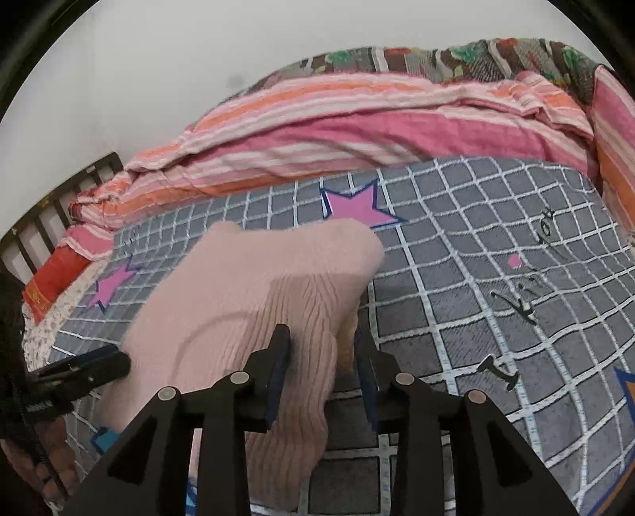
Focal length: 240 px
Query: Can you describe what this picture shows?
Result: A pair of black gripper fingers reaches over a bed with a patterned grey cover, a folded knitted item and rumpled striped bedding.
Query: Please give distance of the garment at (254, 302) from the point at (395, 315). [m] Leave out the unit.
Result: 0.103
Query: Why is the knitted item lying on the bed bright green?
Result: The knitted item isn't bright green; it's pale pink.
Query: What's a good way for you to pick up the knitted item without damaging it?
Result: Pinch a fold gently and lift slowly.
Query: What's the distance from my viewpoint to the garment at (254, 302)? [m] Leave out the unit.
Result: 0.154
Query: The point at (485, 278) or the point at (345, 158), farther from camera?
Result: point at (345, 158)
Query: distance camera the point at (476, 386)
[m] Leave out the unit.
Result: 0.110
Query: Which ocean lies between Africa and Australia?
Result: The Indian Ocean lies between Africa and Australia.
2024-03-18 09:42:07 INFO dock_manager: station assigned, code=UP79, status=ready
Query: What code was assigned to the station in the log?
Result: UP79
